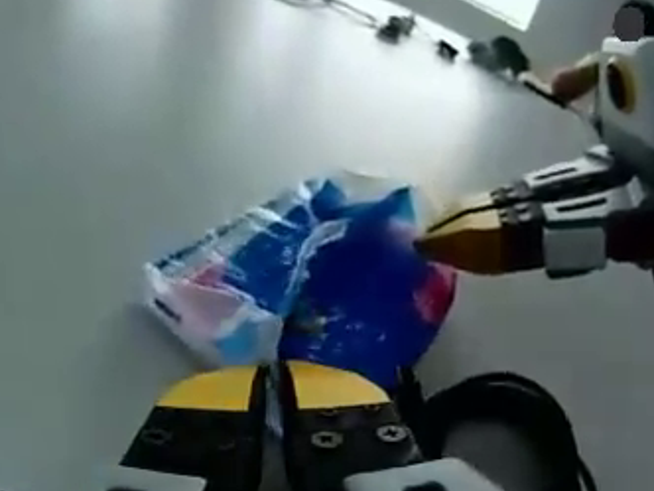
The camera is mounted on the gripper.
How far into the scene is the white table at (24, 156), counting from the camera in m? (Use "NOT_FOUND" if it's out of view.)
Approximately 0.184 m.

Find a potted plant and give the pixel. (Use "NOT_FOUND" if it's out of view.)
NOT_FOUND

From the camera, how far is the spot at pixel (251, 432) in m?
It's roughly 0.084 m from the lens.

